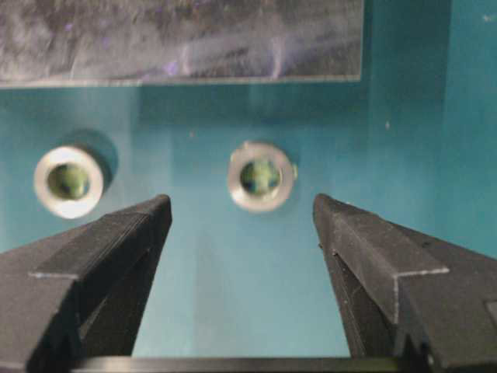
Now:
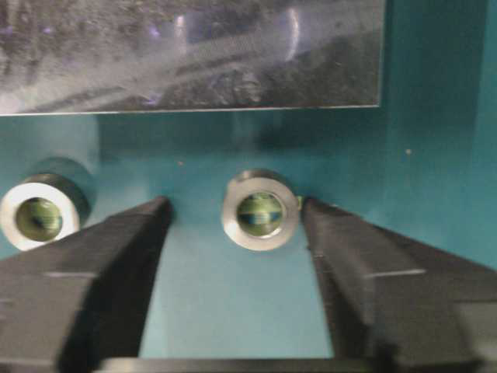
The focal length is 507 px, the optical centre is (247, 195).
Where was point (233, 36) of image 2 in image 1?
[240, 19]
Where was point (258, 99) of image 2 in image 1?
[260, 70]
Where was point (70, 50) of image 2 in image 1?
[105, 29]
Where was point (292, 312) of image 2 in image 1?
[288, 269]
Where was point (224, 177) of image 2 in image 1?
[229, 146]
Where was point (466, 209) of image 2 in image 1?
[438, 174]
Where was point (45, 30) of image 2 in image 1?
[85, 13]
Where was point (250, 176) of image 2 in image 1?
[252, 146]
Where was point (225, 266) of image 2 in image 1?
[230, 226]
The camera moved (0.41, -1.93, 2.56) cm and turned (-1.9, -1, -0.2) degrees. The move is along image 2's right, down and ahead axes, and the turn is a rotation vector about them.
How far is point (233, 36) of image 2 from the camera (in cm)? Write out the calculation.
Match in image 1: (240, 19)
Lens distortion: small
Without the rotation = (240, 19) rotated by (1.9, 1, 0.2) degrees = (249, 0)
Parallax in y = 0 - 36 = -36 px
Pixels from centre = 0 - 195 = -195 px
Depth = (focal length · move down - pixels from centre · move ahead) / parallax = (507 · (-1.93) - (-195) · 2.56) / (-36) = (-978.51 - (-499.2)) / (-36) = -479.31 / (-36) = 13.3 cm
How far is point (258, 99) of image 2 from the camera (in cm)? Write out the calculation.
Match in image 1: (260, 70)
Lens distortion: small
Without the rotation = (260, 70) rotated by (1.9, 1, 0.2) degrees = (269, 52)
Parallax in y = 52 - 99 = -47 px
Pixels from centre = 52 - 195 = -143 px
Depth = (focal length · move down - pixels from centre · move ahead) / parallax = (507 · (-1.93) - (-143) · 2.56) / (-47) = (-978.51 - (-366.08)) / (-47) = -612.43 / (-47) = 13.0 cm
